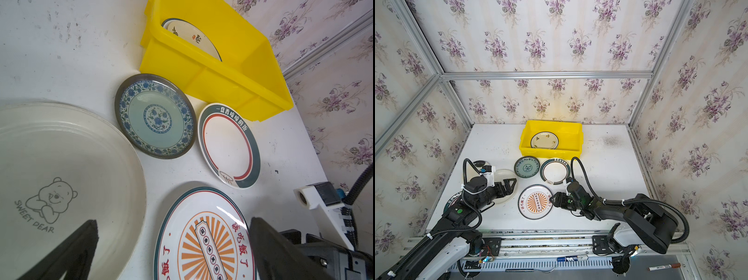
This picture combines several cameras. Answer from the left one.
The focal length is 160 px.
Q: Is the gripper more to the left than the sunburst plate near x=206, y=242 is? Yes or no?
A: Yes
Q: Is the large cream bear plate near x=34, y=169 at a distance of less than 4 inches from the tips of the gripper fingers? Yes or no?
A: No
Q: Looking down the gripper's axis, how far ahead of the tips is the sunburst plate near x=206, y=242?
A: 8 centimeters
